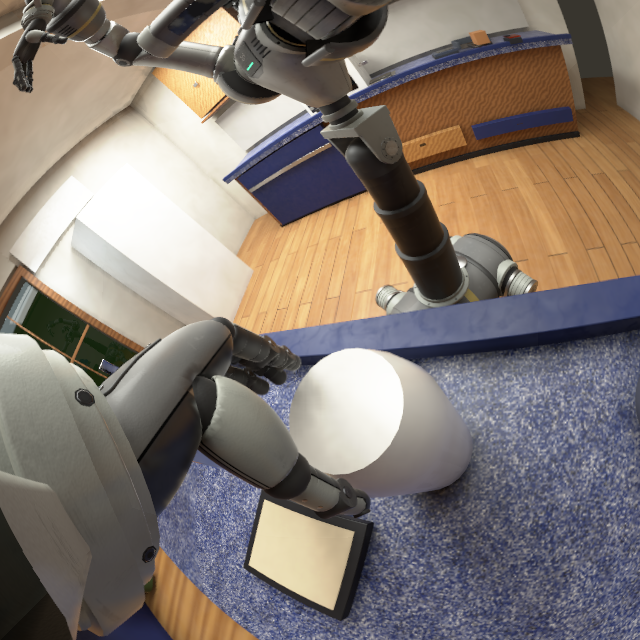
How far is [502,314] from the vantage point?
30.2 cm

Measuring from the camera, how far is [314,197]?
271.7cm

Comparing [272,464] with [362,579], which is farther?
[362,579]

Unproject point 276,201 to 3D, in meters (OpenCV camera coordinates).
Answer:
(-0.481, -1.309, 2.855)

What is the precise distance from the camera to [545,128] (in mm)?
1380

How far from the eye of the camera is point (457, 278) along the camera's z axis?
763 mm

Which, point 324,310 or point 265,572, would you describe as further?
point 324,310

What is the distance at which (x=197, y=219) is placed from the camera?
10.546 ft

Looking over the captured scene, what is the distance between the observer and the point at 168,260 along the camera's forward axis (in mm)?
2236

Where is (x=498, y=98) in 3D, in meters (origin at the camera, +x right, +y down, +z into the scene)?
(1.403, -1.742, 1.361)

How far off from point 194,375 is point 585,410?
385mm

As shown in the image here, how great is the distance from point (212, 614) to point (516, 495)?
0.637 metres

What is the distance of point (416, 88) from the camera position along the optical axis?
154.0cm

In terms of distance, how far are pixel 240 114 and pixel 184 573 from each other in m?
3.618

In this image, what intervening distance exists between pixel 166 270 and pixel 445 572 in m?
2.631

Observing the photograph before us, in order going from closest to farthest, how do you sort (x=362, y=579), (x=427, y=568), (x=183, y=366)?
1. (x=183, y=366)
2. (x=427, y=568)
3. (x=362, y=579)

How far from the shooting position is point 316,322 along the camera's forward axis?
201.4cm

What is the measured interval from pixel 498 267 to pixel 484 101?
5.973 feet

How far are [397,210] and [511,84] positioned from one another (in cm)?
211.5

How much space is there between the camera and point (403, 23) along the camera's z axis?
1.321m

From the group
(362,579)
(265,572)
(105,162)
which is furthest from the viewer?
(105,162)

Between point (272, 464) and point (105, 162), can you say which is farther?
point (105, 162)

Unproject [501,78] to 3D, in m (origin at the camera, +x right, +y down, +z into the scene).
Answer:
(1.378, -1.833, 1.203)
